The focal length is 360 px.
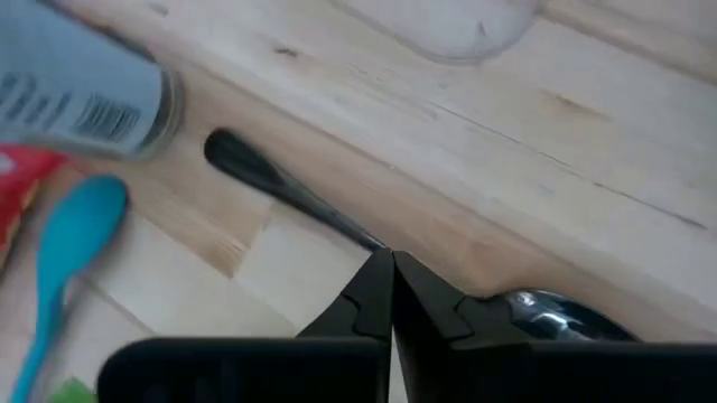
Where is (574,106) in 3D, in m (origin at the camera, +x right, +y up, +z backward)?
(0.081, 0.036, -0.136)

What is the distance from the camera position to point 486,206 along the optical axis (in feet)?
0.463

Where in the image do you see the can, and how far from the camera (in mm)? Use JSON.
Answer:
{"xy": [77, 95], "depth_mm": 127}

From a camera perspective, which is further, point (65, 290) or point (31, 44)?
point (65, 290)

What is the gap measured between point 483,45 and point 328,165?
0.079 metres

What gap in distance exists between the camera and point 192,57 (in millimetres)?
178

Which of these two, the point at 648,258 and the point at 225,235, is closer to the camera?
the point at 648,258

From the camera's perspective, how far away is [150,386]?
0.118ft

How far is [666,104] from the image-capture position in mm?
129

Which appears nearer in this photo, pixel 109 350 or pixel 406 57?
pixel 406 57

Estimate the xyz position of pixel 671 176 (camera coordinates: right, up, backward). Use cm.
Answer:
(11.0, 0.9, -12.7)

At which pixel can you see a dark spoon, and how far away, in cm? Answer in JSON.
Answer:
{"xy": [280, 184], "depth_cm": 16.1}

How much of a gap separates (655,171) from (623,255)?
3.2cm

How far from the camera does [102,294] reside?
18.3 centimetres

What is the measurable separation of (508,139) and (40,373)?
0.255 m

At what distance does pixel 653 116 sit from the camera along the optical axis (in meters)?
0.129

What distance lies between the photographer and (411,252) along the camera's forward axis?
14.7 centimetres

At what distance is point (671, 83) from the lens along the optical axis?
0.128 meters
